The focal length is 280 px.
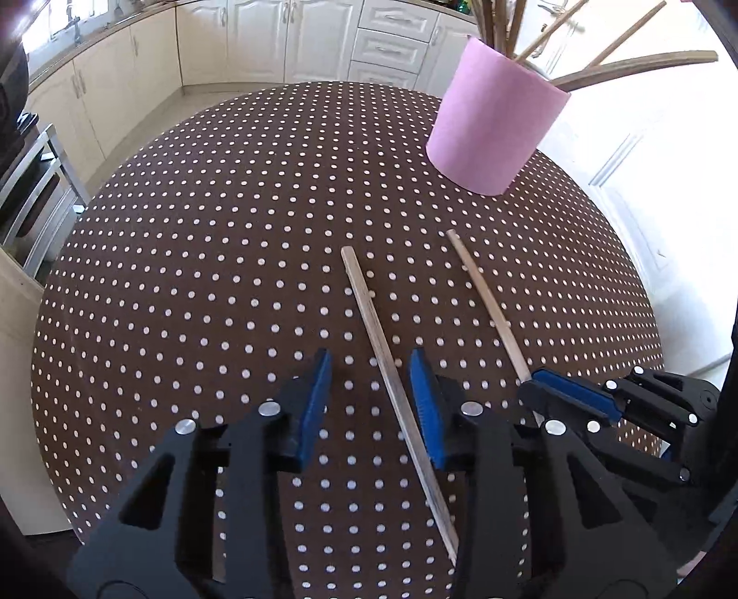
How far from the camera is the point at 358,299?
14.0 cm

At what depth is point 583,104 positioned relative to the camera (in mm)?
354

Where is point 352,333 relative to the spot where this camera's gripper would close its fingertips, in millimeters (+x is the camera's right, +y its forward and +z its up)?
(-9, 3, 12)

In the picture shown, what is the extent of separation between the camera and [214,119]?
19.3 cm

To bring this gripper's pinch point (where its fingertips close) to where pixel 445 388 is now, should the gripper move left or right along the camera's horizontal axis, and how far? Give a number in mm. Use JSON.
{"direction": "right", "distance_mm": 24}

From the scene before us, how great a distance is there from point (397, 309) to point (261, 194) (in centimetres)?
10.7

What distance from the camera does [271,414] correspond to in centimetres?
7.0

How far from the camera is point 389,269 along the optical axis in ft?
0.504

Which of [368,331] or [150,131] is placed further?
[150,131]

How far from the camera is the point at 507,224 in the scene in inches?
7.61

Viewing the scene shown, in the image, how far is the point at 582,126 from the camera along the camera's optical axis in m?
0.371

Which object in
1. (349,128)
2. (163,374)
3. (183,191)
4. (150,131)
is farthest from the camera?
(150,131)

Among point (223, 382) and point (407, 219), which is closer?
point (223, 382)

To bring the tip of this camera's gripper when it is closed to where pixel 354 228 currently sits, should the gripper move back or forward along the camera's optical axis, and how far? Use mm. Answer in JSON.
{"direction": "forward", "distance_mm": 32}

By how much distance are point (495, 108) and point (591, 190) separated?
394 millimetres

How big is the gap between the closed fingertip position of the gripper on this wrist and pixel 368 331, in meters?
0.013

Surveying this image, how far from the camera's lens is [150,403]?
94 mm

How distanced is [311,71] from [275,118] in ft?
5.273

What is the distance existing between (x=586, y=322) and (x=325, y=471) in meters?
0.197

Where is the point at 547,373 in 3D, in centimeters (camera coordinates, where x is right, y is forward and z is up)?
(9.4, 12.7, -4.8)

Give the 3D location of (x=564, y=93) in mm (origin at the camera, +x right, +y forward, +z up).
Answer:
(121, 118, 120)

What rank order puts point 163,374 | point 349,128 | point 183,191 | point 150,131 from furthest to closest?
point 150,131
point 349,128
point 183,191
point 163,374

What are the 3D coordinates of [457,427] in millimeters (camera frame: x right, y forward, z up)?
(24, 69, -39)

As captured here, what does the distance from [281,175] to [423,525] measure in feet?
0.700

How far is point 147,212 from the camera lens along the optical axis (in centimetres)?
13.9

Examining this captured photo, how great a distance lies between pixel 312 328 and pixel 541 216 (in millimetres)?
206

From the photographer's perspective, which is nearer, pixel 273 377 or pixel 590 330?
pixel 273 377
